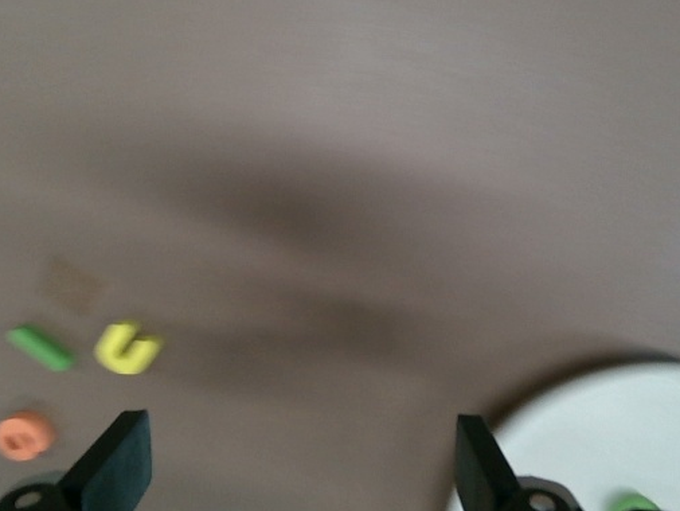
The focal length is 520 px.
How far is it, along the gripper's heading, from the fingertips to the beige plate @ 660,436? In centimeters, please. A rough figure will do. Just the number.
10
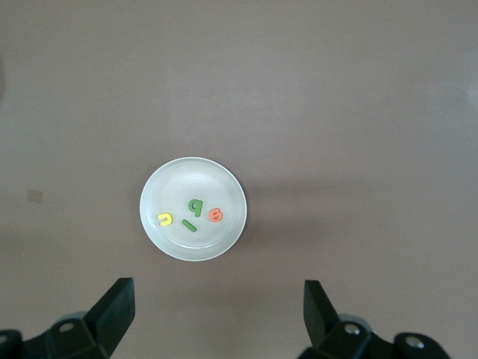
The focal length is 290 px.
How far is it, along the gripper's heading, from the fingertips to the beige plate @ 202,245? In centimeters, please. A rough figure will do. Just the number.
39
